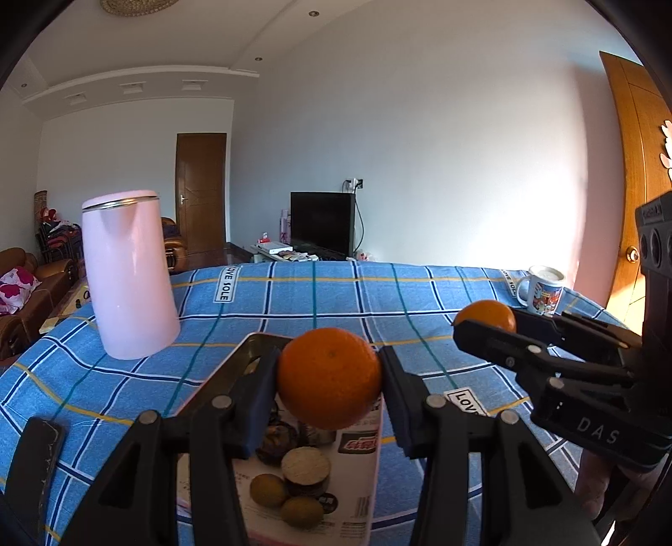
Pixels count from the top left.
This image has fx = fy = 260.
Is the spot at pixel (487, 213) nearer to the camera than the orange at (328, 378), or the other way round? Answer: the orange at (328, 378)
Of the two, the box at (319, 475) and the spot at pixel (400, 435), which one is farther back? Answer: the box at (319, 475)
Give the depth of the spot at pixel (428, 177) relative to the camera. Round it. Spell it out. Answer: one hundred thirty-one centimetres
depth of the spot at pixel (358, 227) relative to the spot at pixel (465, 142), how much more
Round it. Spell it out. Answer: seventy-six centimetres
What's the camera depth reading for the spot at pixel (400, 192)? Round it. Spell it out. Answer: one hundred forty-nine centimetres
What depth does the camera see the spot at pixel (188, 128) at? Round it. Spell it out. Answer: three hundred ten centimetres
